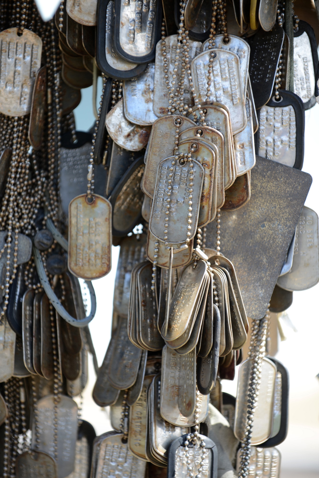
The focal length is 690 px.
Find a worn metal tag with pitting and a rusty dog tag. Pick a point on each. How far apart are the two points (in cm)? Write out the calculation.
Worn metal tag with pitting: at (176, 200), depth ≈ 37.7 cm
Rusty dog tag: at (90, 237), depth ≈ 42.9 cm
Gap in the image plane ≈ 5.6 cm
Depth gap = 42.9 - 37.7 = 5.2 cm
Straight-line distance = √(gap in the image plane² + depth gap²) = √(5.6² + 5.2²) = 7.6 cm
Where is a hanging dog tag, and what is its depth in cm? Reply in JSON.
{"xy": [305, 63], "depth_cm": 43.5}
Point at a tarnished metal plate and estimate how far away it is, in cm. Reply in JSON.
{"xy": [262, 231], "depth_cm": 41.8}
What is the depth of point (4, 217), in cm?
45.4
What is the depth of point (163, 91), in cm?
41.0
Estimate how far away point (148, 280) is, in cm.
41.9
